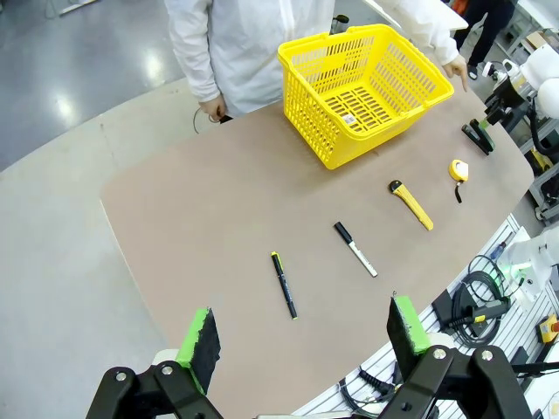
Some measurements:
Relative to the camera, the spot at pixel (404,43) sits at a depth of 0.654 m.
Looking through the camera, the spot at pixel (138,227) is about 0.586 m away.
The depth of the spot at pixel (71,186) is 1.471 m.
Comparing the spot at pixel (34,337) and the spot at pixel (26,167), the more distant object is the spot at pixel (26,167).
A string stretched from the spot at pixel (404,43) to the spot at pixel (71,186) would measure 1.679 m.
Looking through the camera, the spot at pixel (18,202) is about 1.382 m away.
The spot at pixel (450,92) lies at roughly 0.602 m from the camera.
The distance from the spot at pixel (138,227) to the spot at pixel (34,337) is 1.232 m.
